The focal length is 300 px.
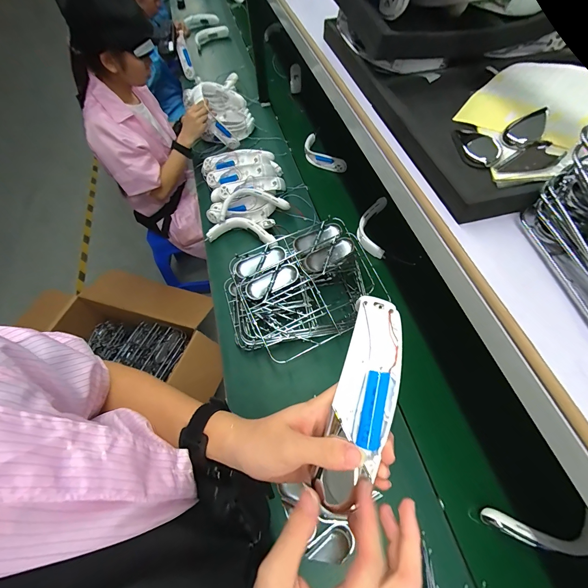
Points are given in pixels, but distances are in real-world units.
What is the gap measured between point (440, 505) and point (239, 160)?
3.482 feet

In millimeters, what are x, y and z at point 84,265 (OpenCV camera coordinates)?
(-1437, -196, 2045)

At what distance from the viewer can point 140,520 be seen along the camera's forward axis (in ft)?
0.70

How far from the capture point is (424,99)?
48.4 centimetres

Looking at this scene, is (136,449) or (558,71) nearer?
(136,449)

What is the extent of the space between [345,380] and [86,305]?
142.7 cm

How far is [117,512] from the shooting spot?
195 mm

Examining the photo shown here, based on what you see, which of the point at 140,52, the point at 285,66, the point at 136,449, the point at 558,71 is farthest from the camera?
the point at 285,66

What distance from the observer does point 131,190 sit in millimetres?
991

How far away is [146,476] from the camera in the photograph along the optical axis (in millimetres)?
231

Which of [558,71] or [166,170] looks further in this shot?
[166,170]

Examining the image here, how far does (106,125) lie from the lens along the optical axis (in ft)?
2.78

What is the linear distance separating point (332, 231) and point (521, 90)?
17.12 inches

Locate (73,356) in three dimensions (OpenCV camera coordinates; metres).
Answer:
(-0.207, 0.058, 0.278)

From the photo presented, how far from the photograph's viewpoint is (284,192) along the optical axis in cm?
106.8

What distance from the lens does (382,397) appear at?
26.4 cm

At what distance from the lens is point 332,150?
1.14 metres

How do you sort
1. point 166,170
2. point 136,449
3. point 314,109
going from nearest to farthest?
point 136,449
point 166,170
point 314,109

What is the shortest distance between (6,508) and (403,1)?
69.0 cm

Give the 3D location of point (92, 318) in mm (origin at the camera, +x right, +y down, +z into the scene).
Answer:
(-925, 111, 1366)

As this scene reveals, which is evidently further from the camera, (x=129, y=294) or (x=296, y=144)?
(x=129, y=294)

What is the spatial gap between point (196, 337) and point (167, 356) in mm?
127

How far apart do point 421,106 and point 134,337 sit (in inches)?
49.59
